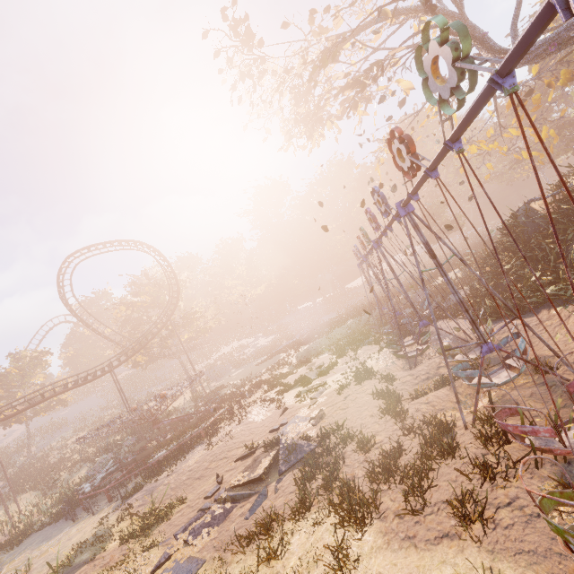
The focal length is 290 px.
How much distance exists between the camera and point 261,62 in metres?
19.7

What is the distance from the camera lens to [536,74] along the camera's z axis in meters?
19.5

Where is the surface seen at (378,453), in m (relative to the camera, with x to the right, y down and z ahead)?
(2.76, 5.00, 8.62)

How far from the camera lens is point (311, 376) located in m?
21.7

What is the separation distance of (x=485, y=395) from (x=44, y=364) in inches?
2194

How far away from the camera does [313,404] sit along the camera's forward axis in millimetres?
15797

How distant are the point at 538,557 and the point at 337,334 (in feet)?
94.3

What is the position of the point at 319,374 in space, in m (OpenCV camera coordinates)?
(2.38, 6.36, 20.88)

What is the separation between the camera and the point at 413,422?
9297mm

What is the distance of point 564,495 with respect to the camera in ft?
13.2

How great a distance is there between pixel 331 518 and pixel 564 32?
21.1 meters

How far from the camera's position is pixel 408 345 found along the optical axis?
17.3 m

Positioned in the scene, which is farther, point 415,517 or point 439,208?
point 439,208

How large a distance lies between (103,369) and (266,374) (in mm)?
17409

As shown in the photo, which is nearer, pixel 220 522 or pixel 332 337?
pixel 220 522

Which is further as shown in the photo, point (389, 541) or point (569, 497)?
point (389, 541)

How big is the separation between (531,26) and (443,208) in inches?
1858

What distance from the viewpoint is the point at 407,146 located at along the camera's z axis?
604cm

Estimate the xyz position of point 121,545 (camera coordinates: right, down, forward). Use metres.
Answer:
(-6.46, 10.10, 11.20)

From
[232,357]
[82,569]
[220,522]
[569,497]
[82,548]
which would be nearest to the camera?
[569,497]

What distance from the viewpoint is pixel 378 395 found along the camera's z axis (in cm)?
1209

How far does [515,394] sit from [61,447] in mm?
56741

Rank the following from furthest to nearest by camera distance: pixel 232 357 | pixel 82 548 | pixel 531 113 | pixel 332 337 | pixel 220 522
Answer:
pixel 232 357, pixel 531 113, pixel 332 337, pixel 82 548, pixel 220 522
